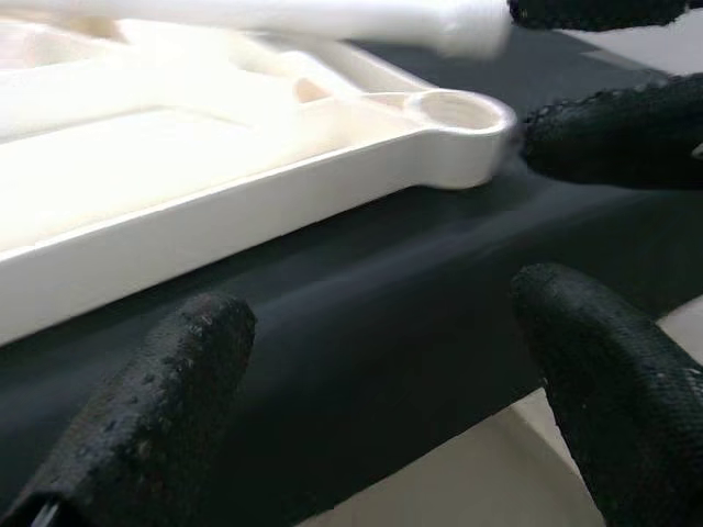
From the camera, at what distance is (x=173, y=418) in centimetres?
6.3

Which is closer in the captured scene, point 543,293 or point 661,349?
point 661,349

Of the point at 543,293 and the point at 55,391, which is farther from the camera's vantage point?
the point at 55,391

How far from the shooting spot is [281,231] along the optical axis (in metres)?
0.188

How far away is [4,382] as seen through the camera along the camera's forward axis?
0.465ft

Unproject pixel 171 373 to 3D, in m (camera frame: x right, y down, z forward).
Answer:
(-0.027, 0.017, 0.067)

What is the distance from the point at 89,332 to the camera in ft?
0.501

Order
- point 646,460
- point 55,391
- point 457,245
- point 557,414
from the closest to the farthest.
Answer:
point 646,460
point 557,414
point 55,391
point 457,245

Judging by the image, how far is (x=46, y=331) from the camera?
0.153 metres

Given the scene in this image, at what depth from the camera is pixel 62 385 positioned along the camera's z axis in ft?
0.467

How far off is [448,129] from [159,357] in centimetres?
16.9

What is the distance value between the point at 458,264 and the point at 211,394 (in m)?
0.138

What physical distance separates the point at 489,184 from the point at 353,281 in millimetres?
96

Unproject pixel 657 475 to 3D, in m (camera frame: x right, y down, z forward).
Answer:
(0.040, 0.028, 0.058)

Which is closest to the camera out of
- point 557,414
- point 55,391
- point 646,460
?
point 646,460

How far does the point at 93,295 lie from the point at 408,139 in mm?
140

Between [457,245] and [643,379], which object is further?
[457,245]

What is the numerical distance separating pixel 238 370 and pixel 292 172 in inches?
4.07

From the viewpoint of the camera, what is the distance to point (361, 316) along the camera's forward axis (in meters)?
0.177

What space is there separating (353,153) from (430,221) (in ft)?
0.159

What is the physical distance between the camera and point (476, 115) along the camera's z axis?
0.223 metres

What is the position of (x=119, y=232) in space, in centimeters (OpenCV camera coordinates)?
(-7.9, -1.1, 14.9)

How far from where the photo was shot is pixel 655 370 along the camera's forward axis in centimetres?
6.1
